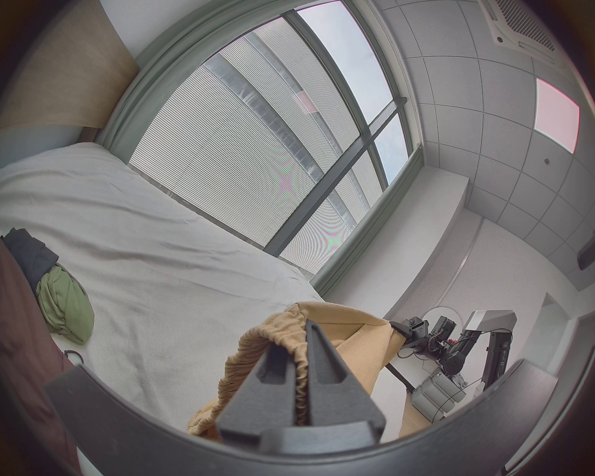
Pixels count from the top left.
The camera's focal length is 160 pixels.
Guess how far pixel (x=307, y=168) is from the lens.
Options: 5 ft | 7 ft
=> 5 ft
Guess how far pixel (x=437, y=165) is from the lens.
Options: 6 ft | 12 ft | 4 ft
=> 6 ft
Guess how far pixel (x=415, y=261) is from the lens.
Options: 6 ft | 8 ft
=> 6 ft
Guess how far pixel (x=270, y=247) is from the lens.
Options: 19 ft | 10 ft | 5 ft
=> 5 ft
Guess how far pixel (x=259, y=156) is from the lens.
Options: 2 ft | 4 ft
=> 4 ft
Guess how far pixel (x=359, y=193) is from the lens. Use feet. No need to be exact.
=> 6 ft.
